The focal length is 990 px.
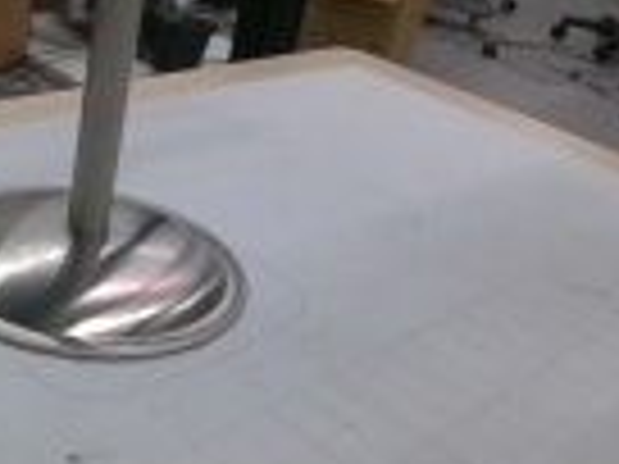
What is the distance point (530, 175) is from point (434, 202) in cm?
11.1

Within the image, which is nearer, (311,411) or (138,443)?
(138,443)

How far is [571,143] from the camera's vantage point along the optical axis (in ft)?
2.527

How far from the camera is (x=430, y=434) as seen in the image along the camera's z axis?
0.383 meters

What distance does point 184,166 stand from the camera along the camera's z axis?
56.1cm

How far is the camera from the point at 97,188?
412 mm

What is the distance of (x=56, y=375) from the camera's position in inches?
13.95

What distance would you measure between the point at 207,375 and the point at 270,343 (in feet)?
0.140

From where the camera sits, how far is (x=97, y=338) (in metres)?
0.376

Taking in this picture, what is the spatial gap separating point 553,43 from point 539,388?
3.654m

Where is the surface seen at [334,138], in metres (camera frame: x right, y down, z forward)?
(0.013, -0.060, 0.660)

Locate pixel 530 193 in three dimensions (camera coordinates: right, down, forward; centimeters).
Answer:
(13.4, -2.3, 65.4)

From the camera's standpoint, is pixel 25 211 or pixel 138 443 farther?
pixel 25 211

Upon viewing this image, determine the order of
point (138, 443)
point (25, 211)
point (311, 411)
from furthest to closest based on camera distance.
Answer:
1. point (25, 211)
2. point (311, 411)
3. point (138, 443)

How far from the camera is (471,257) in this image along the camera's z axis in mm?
541

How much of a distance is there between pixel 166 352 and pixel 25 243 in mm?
89

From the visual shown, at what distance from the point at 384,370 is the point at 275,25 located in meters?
1.438

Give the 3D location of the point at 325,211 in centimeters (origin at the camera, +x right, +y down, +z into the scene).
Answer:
(0.6, -1.1, 55.0)

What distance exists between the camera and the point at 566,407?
42.7cm

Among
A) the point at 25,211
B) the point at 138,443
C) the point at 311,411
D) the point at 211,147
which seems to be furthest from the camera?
the point at 211,147

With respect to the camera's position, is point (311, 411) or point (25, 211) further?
point (25, 211)

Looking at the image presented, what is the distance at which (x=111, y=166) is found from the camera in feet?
1.337

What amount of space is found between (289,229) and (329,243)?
2.2cm
